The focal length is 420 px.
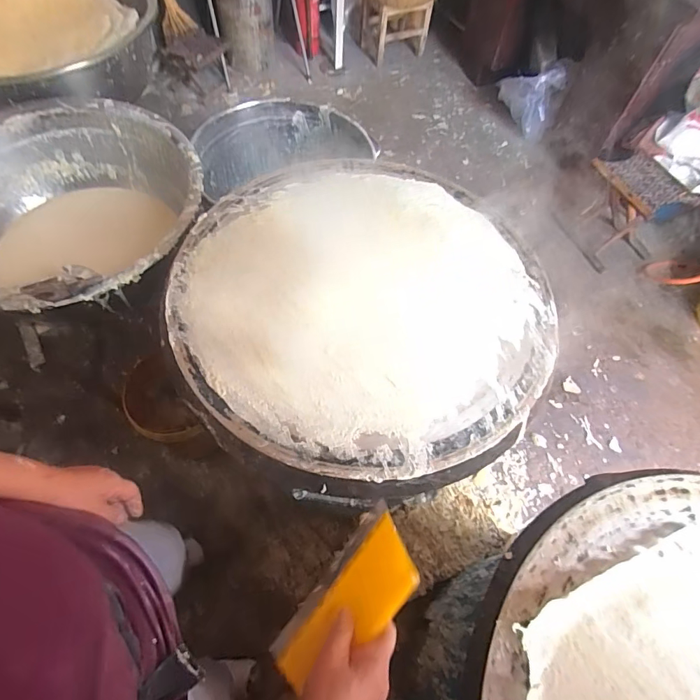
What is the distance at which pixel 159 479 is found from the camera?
1214 millimetres

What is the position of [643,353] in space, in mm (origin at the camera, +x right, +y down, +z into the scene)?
(1082, 14, 1564)

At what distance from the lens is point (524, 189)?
1927mm

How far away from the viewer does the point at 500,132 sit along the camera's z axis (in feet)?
6.787

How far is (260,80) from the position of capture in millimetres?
2290

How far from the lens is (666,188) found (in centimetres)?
152.3

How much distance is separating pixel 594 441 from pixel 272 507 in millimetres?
1037

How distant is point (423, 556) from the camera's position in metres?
1.014

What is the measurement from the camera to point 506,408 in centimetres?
61.9

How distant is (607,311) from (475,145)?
1069mm

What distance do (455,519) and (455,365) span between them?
0.594 m

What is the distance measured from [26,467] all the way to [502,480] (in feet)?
4.008

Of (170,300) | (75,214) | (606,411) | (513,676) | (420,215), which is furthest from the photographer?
(606,411)

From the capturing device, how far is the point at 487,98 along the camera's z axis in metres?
2.176

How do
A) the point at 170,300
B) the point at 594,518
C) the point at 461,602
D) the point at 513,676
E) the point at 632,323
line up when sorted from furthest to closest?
the point at 632,323, the point at 461,602, the point at 170,300, the point at 594,518, the point at 513,676

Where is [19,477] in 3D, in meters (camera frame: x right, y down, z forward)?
(-0.317, 0.122, 0.407)

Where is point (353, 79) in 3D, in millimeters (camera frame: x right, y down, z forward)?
(18, -1531, 2408)

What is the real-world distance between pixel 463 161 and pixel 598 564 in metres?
2.016

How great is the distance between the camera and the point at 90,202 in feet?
3.507

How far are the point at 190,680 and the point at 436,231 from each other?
710 millimetres

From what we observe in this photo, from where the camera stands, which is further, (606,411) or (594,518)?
(606,411)

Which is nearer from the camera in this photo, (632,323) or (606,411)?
(606,411)

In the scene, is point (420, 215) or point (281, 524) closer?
point (420, 215)
